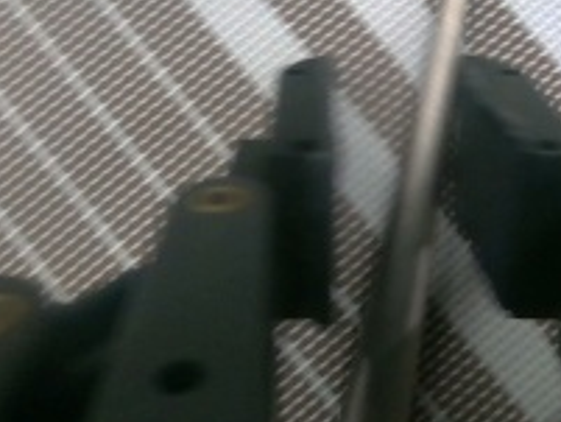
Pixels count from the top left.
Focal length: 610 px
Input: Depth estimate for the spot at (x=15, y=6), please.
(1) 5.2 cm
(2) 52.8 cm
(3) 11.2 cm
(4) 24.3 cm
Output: (3)
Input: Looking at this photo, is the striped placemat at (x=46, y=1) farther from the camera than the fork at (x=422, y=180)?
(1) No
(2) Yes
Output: (2)
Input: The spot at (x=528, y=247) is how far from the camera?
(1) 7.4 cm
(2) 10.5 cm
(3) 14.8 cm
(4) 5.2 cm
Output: (1)
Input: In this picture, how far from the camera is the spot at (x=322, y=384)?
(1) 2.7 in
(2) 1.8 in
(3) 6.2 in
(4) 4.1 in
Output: (4)
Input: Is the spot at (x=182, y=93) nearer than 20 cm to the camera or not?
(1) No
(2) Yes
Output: (2)
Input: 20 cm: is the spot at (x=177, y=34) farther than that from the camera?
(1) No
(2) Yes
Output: (1)
